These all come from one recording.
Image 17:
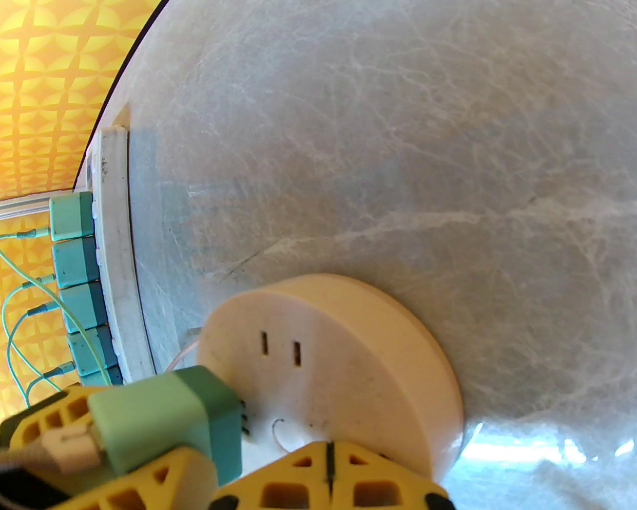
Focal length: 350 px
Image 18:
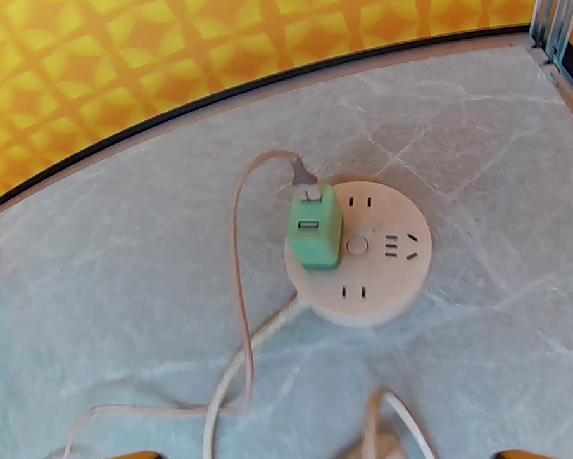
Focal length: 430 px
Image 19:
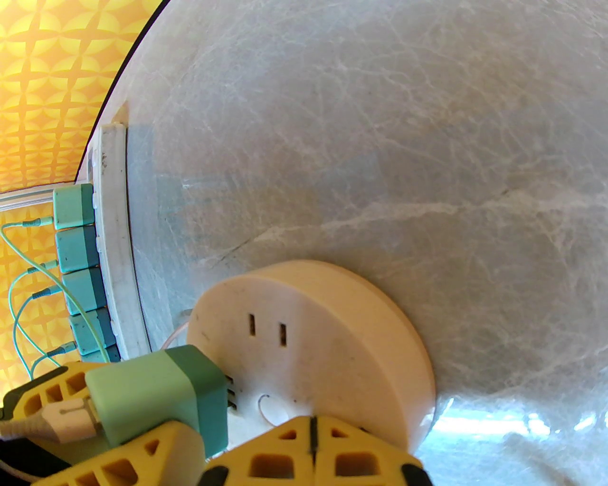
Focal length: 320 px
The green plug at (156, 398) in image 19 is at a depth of 8 cm.
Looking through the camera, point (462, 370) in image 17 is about 9 cm away.
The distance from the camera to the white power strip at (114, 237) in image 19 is 25 cm.
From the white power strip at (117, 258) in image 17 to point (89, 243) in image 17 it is 4 cm.
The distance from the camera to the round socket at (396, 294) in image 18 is 26 cm.
